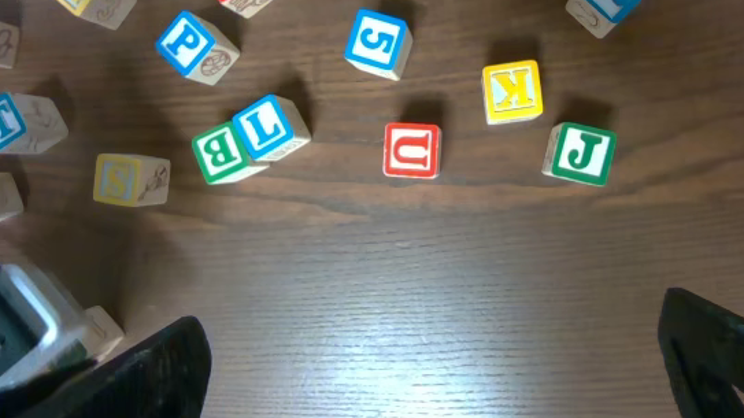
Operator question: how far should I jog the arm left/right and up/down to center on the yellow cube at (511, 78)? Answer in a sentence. It needs 5.0 centimeters right and 1.9 centimeters up.
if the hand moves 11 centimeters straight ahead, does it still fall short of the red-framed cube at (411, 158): Yes.
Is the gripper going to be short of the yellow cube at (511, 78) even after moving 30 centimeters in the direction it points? No.
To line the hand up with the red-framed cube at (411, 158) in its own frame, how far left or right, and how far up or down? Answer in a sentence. You'd move 0.4 centimeters left and 2.4 centimeters down.
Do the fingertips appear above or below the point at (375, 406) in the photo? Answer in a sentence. In the photo, the fingertips are above the point at (375, 406).
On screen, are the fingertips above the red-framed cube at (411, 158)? No.
